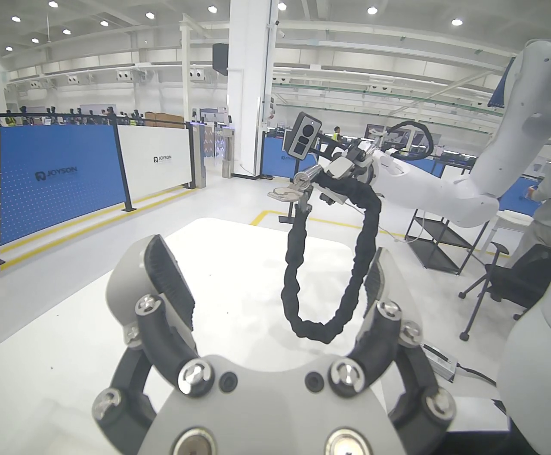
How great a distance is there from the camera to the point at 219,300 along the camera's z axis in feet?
1.419

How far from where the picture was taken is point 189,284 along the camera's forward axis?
1.527 feet

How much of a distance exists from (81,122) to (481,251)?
16.621 ft

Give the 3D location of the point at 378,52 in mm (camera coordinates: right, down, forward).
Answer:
(2104, -3673, 3838)

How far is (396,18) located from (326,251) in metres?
5.071

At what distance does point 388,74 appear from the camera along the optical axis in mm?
4439

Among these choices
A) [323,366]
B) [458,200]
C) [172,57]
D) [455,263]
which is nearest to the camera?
[323,366]

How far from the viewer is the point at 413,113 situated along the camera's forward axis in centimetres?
468.4

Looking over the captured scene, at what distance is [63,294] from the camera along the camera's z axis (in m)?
1.345

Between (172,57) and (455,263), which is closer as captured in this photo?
(455,263)

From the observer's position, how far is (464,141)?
4.603 m

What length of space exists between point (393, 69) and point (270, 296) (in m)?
6.160

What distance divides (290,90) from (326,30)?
142.6 centimetres

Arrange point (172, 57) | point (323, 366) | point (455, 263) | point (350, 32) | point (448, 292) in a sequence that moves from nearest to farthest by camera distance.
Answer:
point (323, 366) < point (448, 292) < point (455, 263) < point (350, 32) < point (172, 57)

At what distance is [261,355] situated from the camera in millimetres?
334

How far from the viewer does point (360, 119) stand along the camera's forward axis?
16.411ft

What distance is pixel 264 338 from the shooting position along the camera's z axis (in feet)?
1.189

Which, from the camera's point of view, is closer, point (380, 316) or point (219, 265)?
point (380, 316)

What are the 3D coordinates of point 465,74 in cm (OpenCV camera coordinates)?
(408.9, -343.7, 387.0)

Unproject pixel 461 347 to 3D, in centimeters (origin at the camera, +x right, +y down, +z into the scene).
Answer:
(125.0, 73.2, 125.7)

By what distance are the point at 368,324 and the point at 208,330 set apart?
349 millimetres

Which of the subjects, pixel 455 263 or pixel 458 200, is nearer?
pixel 458 200

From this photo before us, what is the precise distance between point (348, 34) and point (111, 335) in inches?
219.70
